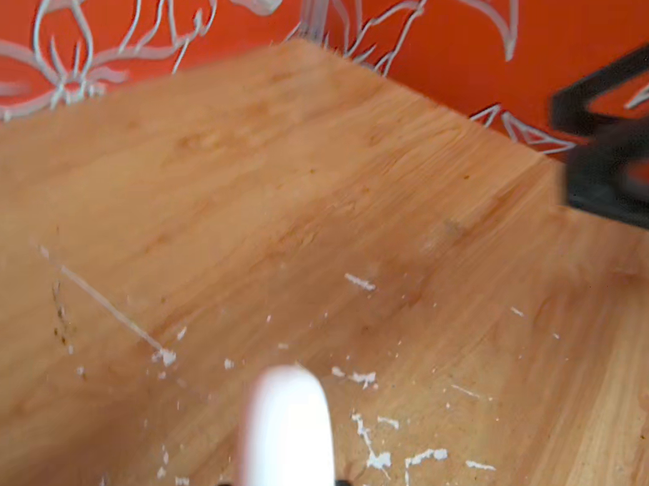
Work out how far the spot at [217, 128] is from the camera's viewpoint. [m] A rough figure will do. approximately 0.52 metres
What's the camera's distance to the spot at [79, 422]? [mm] approximately 246 millimetres
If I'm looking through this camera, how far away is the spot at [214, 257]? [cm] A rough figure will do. approximately 37 centimetres
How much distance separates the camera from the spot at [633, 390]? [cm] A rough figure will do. approximately 35 centimetres
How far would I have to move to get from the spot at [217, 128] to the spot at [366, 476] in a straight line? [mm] approximately 405 millimetres
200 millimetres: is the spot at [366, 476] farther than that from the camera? yes
